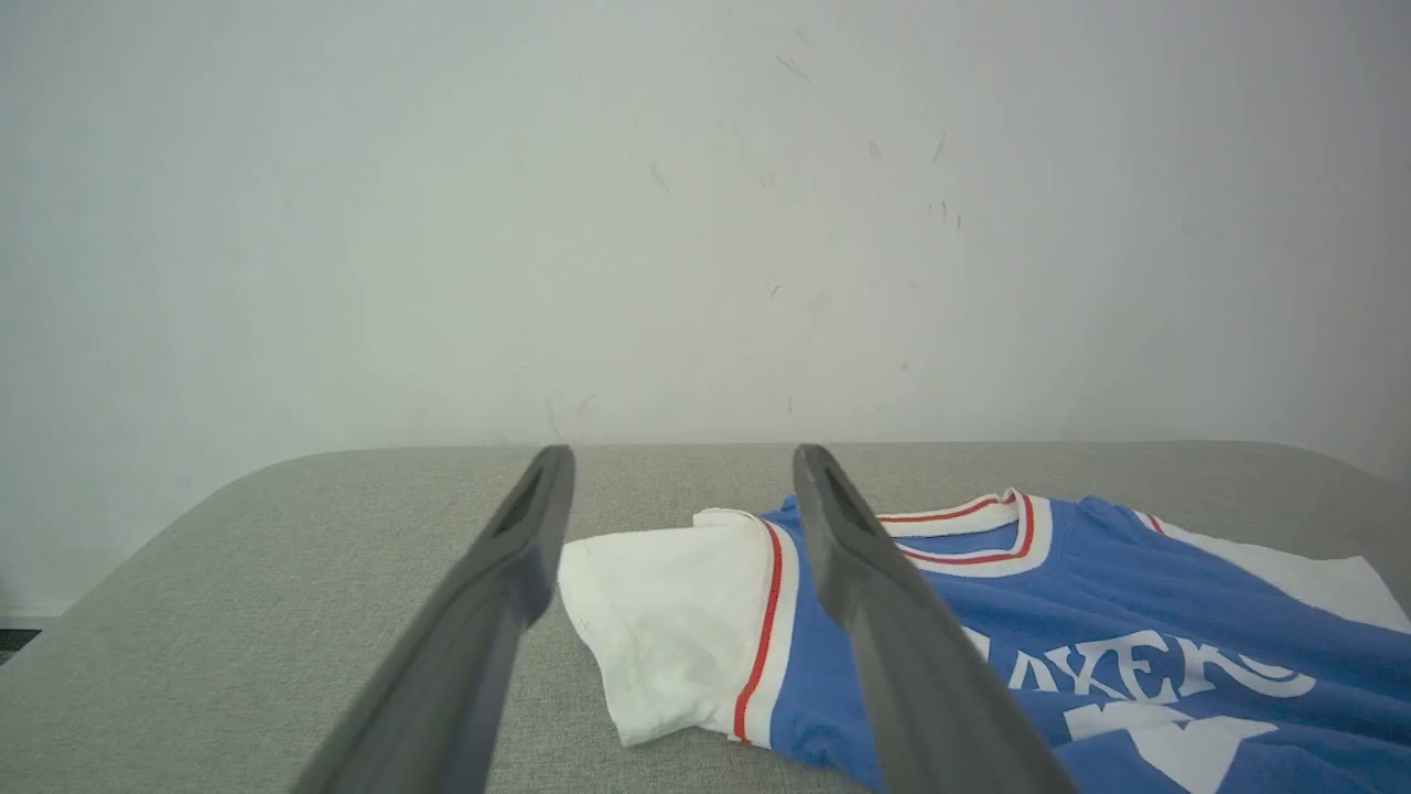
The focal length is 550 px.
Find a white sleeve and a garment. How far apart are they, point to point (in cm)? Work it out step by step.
White sleeve: at (664, 588), depth ≈ 28.4 cm
Garment: at (1197, 654), depth ≈ 23.6 cm
Gap in the image plane ≈ 24.7 cm
Depth gap = 28.4 − 23.6 = 4.8 cm
Total distance = √(gap in the image plane² + depth gap²) = √(24.7² + 4.8²) = 25.2 cm
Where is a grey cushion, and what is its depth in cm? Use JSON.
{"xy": [183, 685], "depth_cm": 24.9}
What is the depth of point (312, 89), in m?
0.47
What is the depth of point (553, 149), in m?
0.50
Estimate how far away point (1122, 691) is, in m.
0.23
